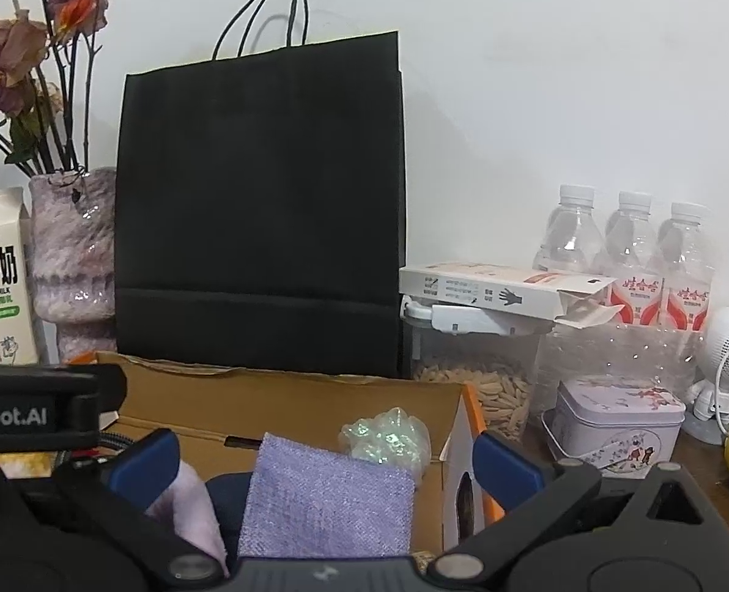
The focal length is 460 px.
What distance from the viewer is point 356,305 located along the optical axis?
332mm

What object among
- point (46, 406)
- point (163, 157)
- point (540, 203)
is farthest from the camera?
point (540, 203)

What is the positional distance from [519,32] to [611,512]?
442 millimetres

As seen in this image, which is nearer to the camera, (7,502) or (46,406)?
(7,502)

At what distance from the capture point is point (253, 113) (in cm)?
32.4

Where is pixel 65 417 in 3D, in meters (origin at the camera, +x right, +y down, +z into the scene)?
(-0.073, 0.029, 0.091)

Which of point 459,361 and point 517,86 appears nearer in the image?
point 459,361

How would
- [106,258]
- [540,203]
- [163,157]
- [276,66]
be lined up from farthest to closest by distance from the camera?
[540,203] → [106,258] → [163,157] → [276,66]

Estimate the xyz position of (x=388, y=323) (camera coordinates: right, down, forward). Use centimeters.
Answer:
(1.7, 2.0, 32.9)

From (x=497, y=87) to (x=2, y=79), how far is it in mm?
450

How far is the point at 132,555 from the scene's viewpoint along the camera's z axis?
5.2 centimetres

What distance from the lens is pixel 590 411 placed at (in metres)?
0.302

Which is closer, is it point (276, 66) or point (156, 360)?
point (276, 66)

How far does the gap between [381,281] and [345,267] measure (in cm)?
2.9

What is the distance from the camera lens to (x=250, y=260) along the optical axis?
0.344 metres

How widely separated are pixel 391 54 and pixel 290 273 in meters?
0.179

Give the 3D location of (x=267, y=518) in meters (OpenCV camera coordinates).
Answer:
(-0.050, 0.118, 0.217)

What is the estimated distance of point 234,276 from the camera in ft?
1.145

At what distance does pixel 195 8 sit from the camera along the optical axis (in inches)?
16.42

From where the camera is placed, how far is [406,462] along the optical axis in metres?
0.273

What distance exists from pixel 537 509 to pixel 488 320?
25.4 centimetres

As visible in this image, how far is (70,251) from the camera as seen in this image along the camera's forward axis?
0.357 meters

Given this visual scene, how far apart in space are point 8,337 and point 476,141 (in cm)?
50.8
